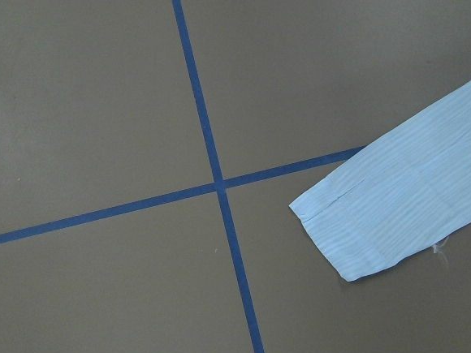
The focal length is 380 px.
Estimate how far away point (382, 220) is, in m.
0.39
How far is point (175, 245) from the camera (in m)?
0.40
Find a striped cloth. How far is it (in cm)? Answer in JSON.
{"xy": [413, 187], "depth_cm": 39.5}
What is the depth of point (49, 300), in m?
0.40
